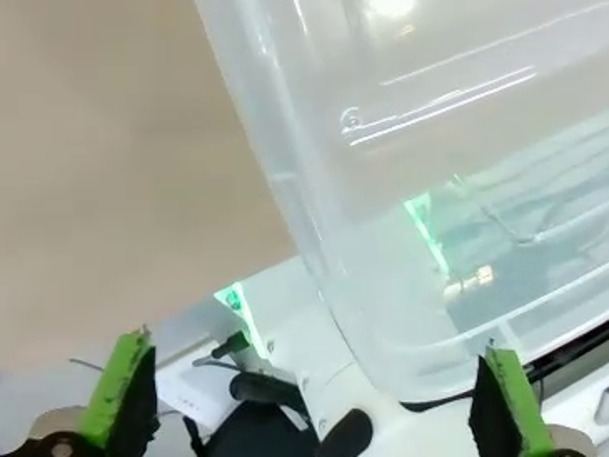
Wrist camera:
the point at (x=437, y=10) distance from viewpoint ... 8.1 in
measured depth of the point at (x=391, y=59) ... 8.5 in
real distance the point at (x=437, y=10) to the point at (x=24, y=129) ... 6.0 in
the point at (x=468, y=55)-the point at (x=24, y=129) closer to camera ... the point at (x=24, y=129)
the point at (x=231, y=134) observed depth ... 8.5 in
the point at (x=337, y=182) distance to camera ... 9.8 in
